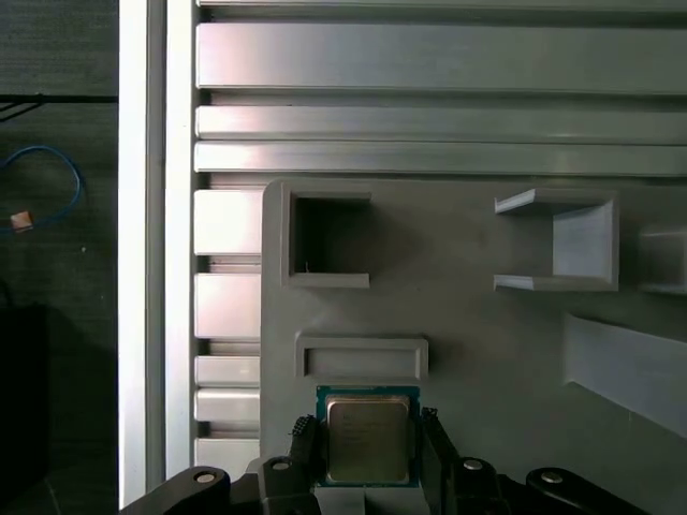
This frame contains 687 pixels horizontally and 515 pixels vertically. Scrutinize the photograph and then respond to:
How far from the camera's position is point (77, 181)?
104.9 centimetres

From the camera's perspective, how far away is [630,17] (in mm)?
203

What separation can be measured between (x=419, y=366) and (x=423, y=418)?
4.1 cm

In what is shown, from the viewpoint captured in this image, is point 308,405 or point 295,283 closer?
point 295,283

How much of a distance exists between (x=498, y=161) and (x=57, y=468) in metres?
1.27

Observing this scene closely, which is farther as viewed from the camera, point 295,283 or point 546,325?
point 546,325

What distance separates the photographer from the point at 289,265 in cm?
15.7

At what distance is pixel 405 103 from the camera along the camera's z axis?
0.20m

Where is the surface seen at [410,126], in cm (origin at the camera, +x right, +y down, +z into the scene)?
(3.2, -6.5, 20.2)

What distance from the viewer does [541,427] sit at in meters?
0.20

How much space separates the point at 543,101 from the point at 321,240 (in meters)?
0.13

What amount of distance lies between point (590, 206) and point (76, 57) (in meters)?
1.26

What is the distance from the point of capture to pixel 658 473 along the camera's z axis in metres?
0.20

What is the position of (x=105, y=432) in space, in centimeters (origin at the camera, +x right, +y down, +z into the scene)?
(-58.8, 42.0, 103.7)

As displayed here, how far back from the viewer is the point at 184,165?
0.20 meters

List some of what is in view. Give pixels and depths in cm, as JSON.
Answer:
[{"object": "cpu", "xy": [369, 451], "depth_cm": 14.4}, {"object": "low block", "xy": [363, 357], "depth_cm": 18.7}]

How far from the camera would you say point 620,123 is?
20.2cm

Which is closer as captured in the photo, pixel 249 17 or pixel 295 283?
pixel 295 283
